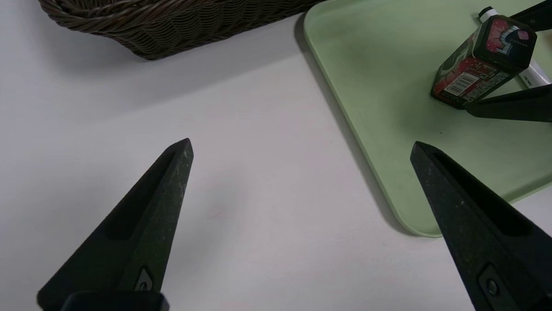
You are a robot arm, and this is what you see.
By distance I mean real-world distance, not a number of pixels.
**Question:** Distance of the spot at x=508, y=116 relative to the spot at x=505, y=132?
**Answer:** Roughly 10.1 centimetres in a straight line.

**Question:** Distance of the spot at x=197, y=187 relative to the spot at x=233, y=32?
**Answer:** Roughly 16.7 centimetres in a straight line.

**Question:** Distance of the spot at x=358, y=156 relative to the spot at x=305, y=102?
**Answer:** Roughly 7.6 centimetres in a straight line.

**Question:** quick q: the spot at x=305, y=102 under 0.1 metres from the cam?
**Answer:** No.

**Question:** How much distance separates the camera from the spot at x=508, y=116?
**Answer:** The depth is 21.9 centimetres.

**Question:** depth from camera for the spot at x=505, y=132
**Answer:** Its depth is about 29.9 centimetres.

